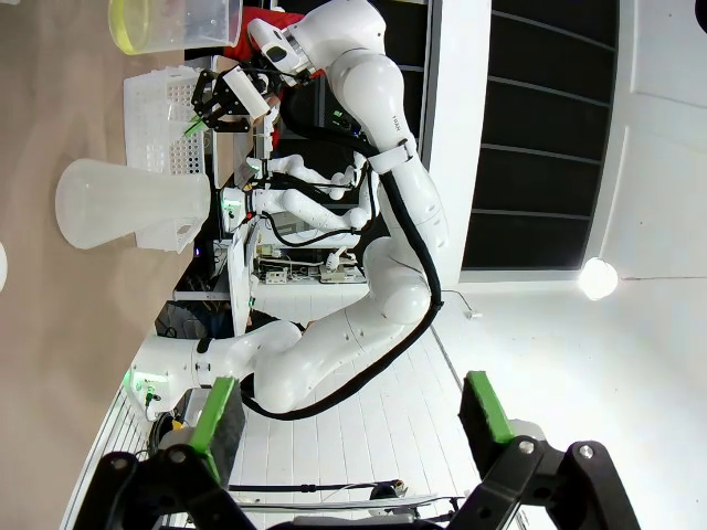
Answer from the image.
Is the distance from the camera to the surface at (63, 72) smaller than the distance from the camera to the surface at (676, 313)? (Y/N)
Y.

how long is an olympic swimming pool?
an olympic swimming pool is 50 metres long.

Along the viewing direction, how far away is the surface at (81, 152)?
Roughly 0.38 m.

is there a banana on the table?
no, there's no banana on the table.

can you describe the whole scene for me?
the view is turned on its side and shows a workspace with white robot arms beside a tan tabletop holding some plastic containers and a white basket. black gripper parts with green pads show at the edge of the frame, and behind everything are white walls, dark windows and a round light.

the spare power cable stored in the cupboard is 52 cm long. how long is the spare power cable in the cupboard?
the spare power cable is 52 cm long.

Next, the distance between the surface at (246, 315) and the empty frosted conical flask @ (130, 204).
Roughly 2.07 m.

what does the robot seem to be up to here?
it looks like a robot is being set up to handle containers on a table.

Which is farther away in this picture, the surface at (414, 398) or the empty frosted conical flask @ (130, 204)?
The surface at (414, 398).

